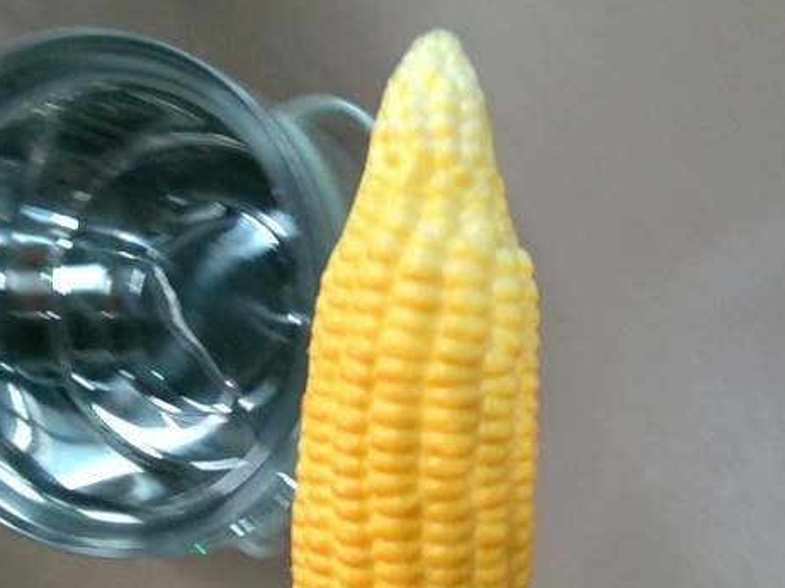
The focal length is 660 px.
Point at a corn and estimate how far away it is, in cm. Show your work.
Position in the image: (418, 429)
Edges: (302, 404), (535, 414)
Apparent size = √((535 - 302)² + (414 - 404)²) = 233 px
Real size ≈ 4.2 cm
Depth = focal length · real size / apparent size = 660 · 4.2 / 233 = 11.9 cm
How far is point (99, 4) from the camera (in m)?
0.436
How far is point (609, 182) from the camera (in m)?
0.381
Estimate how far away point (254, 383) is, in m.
0.419
